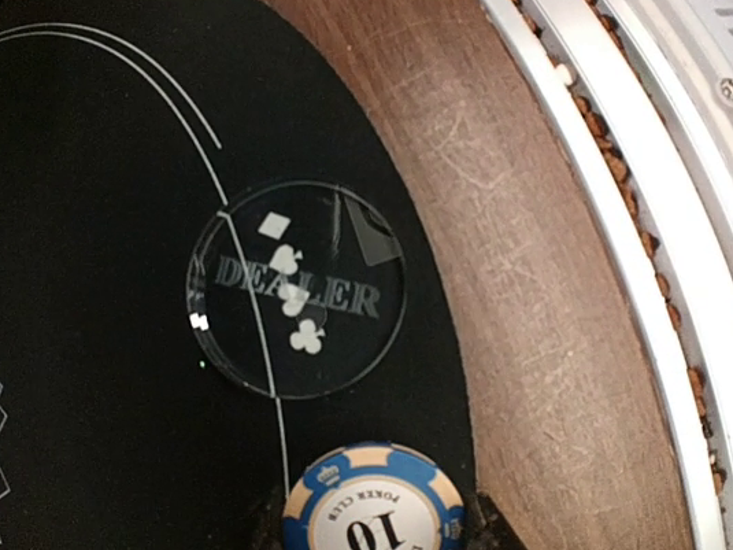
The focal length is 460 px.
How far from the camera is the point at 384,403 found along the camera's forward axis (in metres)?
0.120

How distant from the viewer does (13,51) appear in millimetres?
164

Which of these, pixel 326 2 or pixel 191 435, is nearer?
pixel 191 435

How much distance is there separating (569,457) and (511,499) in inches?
0.79

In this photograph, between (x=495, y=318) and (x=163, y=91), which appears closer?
(x=495, y=318)

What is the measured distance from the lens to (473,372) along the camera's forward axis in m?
0.121

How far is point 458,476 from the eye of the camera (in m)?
0.114

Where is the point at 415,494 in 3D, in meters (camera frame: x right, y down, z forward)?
(0.010, 0.043, 0.084)

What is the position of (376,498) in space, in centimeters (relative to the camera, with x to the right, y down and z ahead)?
(0.2, 4.4, 8.5)

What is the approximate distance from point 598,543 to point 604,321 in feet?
0.218

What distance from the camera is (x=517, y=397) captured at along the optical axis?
0.119 m

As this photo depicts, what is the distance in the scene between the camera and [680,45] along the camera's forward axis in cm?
13.3

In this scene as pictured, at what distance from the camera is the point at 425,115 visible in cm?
13.7

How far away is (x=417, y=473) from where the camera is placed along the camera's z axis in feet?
0.281

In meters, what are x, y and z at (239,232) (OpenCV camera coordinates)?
(-0.036, -0.012, 0.128)

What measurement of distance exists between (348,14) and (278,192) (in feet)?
0.243

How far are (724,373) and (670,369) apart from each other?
0.070 feet

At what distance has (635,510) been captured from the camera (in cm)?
10.8

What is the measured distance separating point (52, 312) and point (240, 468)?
0.280 feet

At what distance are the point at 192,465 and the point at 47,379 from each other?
63mm
